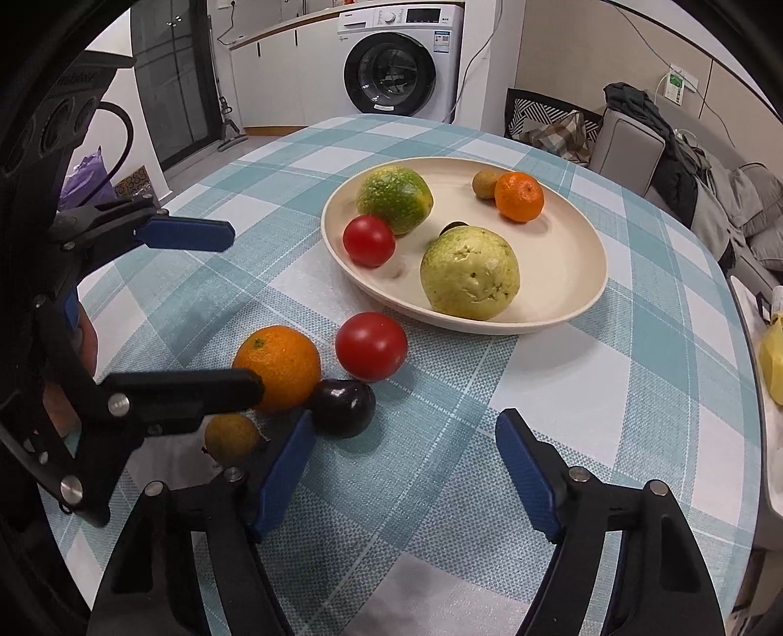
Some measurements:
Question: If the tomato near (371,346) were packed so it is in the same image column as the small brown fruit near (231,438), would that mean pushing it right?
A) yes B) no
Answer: B) no

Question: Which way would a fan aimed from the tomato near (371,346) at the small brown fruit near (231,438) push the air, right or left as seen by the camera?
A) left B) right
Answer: A) left

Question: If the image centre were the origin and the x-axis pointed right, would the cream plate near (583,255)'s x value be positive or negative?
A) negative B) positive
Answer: B) positive

